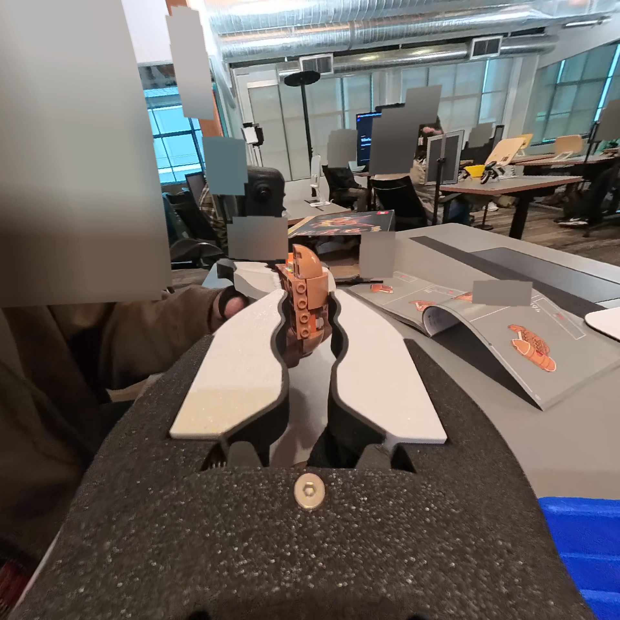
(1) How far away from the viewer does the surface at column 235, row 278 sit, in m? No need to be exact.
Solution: approx. 0.19 m
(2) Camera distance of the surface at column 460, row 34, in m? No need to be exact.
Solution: approx. 4.27 m
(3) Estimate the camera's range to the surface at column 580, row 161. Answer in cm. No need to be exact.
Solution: approx. 319 cm
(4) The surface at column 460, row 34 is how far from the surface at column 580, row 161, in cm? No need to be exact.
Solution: approx. 304 cm
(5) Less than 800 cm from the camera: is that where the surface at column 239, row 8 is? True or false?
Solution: true
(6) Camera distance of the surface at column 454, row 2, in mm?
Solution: approx. 3641 mm
